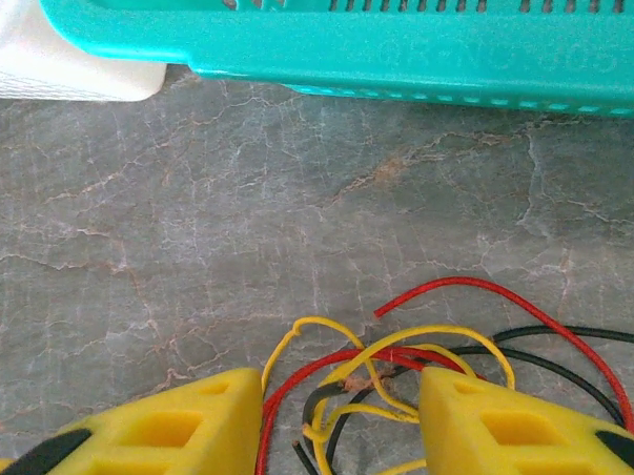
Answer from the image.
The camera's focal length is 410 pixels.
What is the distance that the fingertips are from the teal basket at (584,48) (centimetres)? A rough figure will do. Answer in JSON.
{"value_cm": 8}
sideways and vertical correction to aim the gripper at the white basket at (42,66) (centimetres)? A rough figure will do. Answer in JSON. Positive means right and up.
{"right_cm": -11, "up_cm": 6}
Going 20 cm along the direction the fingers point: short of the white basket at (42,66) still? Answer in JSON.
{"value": false}
